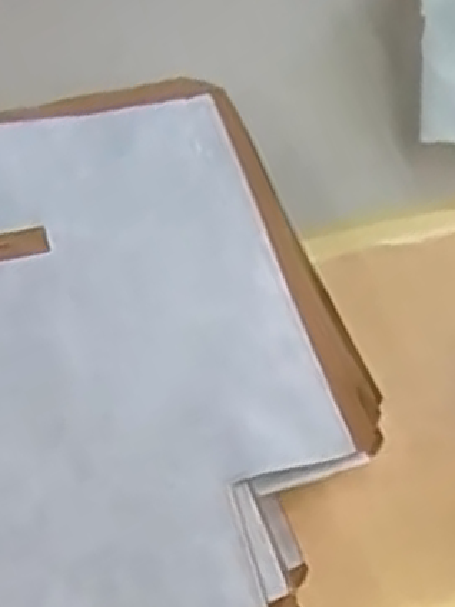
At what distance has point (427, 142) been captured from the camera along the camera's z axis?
0.473m

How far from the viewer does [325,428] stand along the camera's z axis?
0.367 m

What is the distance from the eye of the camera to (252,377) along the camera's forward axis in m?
0.381

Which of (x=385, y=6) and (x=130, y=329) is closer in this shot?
(x=130, y=329)

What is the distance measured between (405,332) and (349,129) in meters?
0.112

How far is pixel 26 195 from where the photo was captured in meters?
0.414

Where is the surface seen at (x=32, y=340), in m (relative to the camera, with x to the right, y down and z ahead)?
(-0.074, 0.014, 0.383)

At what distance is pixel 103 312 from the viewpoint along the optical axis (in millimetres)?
393

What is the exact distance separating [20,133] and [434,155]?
7.28 inches

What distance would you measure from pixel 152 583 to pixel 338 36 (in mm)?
305

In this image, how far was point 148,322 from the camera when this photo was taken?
1.289 feet

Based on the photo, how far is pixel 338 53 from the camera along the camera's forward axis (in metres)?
0.519

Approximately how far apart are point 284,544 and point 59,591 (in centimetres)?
8.3

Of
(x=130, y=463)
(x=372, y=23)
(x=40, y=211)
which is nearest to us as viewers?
(x=130, y=463)

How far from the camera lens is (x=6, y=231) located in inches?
15.90

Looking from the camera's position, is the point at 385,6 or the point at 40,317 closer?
the point at 40,317

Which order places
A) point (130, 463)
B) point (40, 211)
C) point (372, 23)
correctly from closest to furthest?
point (130, 463) → point (40, 211) → point (372, 23)

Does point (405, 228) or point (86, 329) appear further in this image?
point (405, 228)

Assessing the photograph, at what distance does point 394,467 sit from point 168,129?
172 mm

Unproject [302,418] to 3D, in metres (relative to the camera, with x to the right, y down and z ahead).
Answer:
(0.027, 0.041, 0.370)

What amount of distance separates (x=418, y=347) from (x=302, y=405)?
0.075 metres

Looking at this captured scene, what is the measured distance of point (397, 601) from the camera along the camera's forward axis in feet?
1.192

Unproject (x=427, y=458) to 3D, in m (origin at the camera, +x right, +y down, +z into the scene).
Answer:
(0.077, 0.060, 0.402)
